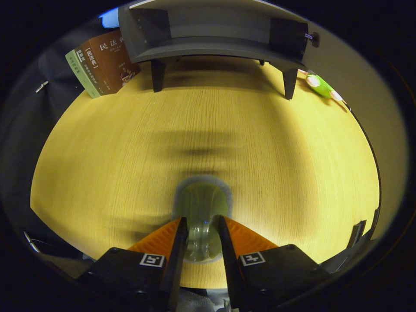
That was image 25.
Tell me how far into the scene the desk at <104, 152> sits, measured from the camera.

20.2 centimeters.

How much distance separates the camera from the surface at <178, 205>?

15.7 centimeters.

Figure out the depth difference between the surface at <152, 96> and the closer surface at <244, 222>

11.5 centimeters.

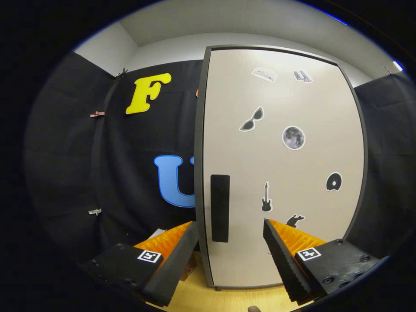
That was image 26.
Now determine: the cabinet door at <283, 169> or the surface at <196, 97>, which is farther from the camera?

The surface at <196, 97>.

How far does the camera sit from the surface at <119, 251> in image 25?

6.3 centimeters.

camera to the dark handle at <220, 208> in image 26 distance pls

22.4 centimeters.

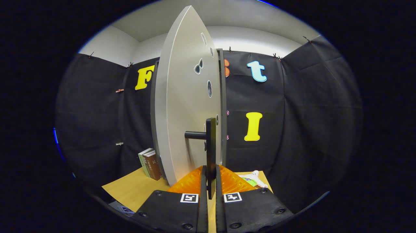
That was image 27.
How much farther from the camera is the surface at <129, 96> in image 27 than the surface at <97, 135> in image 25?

54.2 centimeters.

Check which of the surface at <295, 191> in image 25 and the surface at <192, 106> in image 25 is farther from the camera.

The surface at <192, 106> in image 25.

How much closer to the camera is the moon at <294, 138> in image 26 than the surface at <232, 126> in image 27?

58.4 centimeters.

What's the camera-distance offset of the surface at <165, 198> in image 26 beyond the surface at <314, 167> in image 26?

51.0 centimeters.

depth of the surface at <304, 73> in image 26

20.0 centimeters.

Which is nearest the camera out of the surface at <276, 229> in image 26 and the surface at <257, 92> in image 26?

The surface at <276, 229> in image 26.

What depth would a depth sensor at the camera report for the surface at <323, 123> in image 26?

19.0 centimeters.

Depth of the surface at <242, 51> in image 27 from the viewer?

72.9 centimeters.

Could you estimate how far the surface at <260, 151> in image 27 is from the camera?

79.2 centimeters.

